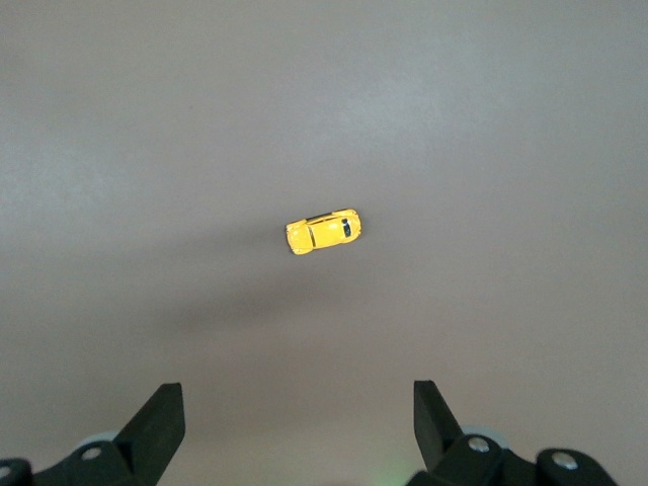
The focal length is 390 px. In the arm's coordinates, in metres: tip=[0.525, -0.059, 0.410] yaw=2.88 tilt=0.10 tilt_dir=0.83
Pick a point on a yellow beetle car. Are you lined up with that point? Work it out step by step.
Yellow beetle car: pixel (334, 228)
Where the gripper would land: (328, 230)
Offset right in the image ≈ 0.008 m
Offset up in the image ≈ 0.003 m
Image right, in the arm's axes = (cos(yaw), sin(yaw)) = (cos(2.88), sin(2.88)) = (-0.966, 0.259)
Image up, in the arm's axes = (-sin(yaw), cos(yaw)) = (-0.259, -0.966)
Move = offset right * image right + offset up * image up = 0.008 * (-0.966, 0.259) + 0.003 * (-0.259, -0.966) = (-0.009, -0.001) m
Target = tip + move = (0.525, -0.059) + (-0.009, -0.001) = (0.516, -0.060) m
Distance to move = sqrt((-0.009)^2 + (-0.001)^2) = 0.009 m
Lined up (within 0.02 m)? 0.009 < 0.02, so yes
